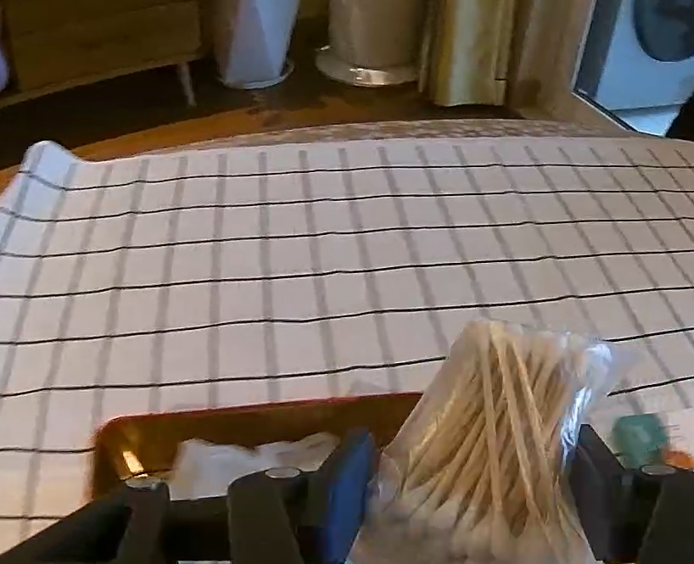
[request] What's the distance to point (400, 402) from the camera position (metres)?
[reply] 0.316 m
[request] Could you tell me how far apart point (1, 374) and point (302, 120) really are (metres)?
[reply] 1.346 m
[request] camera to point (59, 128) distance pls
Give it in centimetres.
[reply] 155.0 cm
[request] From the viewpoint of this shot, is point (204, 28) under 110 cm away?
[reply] No
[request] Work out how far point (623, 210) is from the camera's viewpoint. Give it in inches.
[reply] 21.6 in
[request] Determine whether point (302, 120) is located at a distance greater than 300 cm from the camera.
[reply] No
